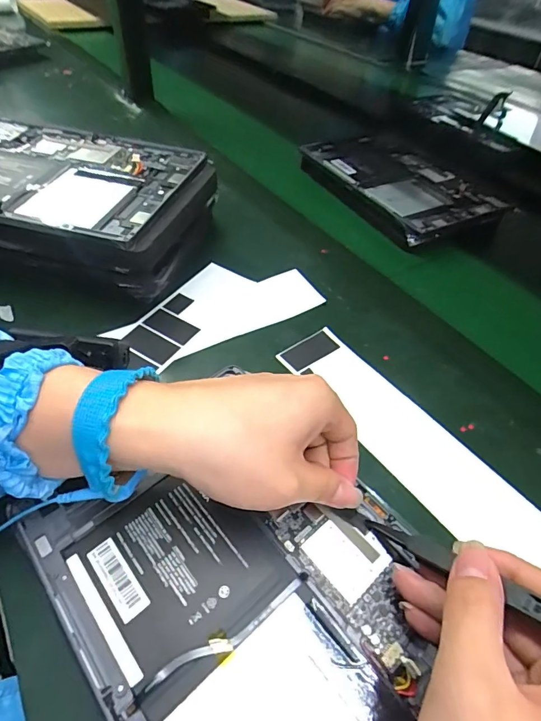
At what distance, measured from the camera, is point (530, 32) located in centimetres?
192.1

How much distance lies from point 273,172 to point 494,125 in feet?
1.433

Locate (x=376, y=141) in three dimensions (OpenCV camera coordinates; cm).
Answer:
(16.1, -33.4, 64.0)

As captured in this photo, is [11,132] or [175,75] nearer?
[11,132]

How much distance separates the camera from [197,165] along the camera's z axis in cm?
41.1

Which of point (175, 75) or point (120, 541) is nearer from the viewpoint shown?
point (120, 541)

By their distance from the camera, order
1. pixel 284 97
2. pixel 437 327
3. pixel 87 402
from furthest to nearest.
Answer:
1. pixel 284 97
2. pixel 437 327
3. pixel 87 402

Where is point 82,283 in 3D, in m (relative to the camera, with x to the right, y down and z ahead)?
(-0.177, -0.073, 0.396)

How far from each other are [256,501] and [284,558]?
0.179 feet

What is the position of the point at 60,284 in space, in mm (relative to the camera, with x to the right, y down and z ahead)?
(-203, -74, 407)

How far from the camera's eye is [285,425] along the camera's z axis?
19.9 centimetres

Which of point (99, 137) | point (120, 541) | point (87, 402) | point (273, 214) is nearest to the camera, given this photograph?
point (87, 402)

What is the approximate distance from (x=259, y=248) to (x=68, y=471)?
0.328 metres

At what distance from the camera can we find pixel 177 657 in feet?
0.659

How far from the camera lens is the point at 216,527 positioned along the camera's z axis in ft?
0.788

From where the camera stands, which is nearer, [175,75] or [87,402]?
[87,402]

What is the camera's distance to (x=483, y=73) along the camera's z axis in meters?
1.096

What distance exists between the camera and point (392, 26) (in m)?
1.303

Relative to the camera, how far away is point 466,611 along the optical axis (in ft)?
0.521

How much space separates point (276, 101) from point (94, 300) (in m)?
0.669

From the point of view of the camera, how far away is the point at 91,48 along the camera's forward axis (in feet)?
3.218

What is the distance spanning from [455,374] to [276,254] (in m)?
0.222

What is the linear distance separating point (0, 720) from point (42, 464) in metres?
0.142
